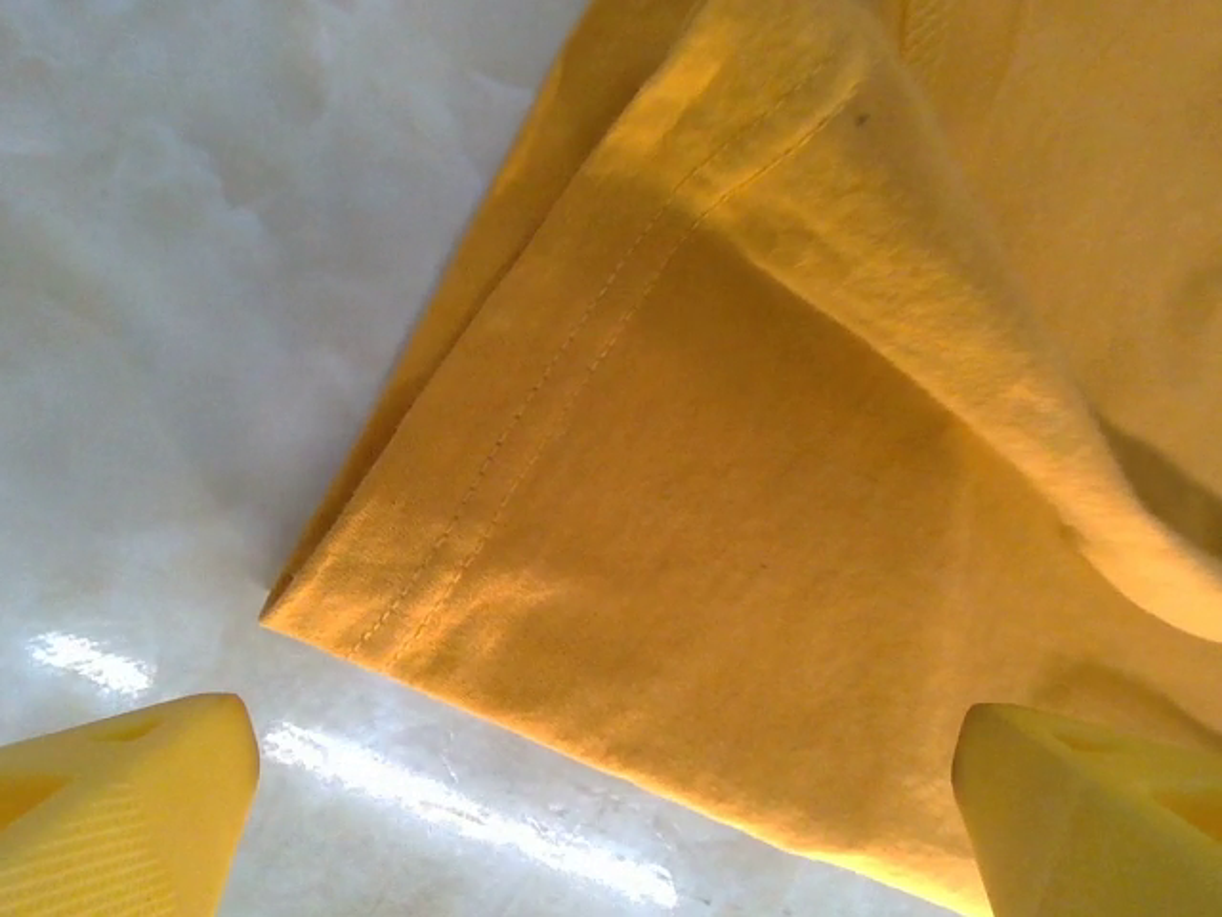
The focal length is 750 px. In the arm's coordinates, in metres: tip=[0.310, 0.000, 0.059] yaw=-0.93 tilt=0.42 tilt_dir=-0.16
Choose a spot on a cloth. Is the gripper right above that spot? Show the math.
Cloth: at (791, 438)
Going straight down, the gripper lands at: (532, 618)
Gap right in the picture ≈ 0.049 m
Gap up in the picture ≈ 0.031 m
Picture right, in the arm's axes = (cos(yaw), sin(yaw)) = (cos(-0.93), sin(-0.93)) = (0.598, -0.802)
Picture up, in the arm's axes = (-sin(yaw), cos(yaw)) = (0.802, 0.598)
Move = gap right × picture right + gap up × picture up = 0.049 × (0.598, -0.802) + 0.031 × (0.802, 0.598) = (0.054, -0.021) m
Target = tip + move = (0.310, 0.000) + (0.054, -0.021) = (0.364, -0.021) m
Length of the move = √(0.054² + (-0.021)²) = 0.058 m
Lined up (within 0.02 m)? 0.058 ≥ 0.02, so no
